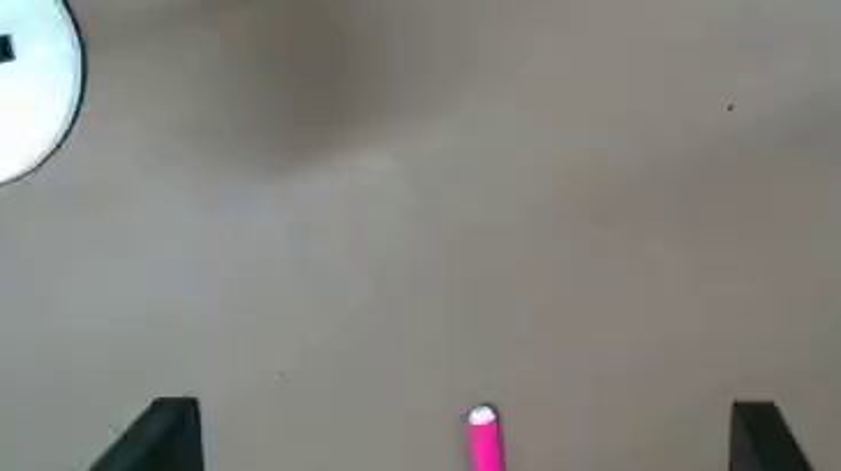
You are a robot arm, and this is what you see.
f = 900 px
As the gripper's camera sees it, which way, up or down, to aim at the pink pen at pixel 486,458?
=> Down
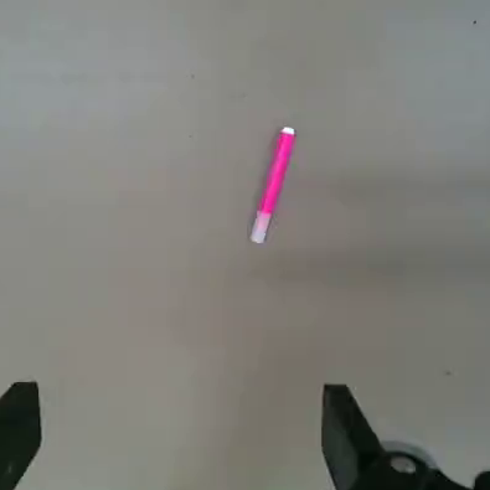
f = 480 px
As the gripper's camera sees it, which way, up or down, to aim at the pink pen at pixel 285,142?
=> Up
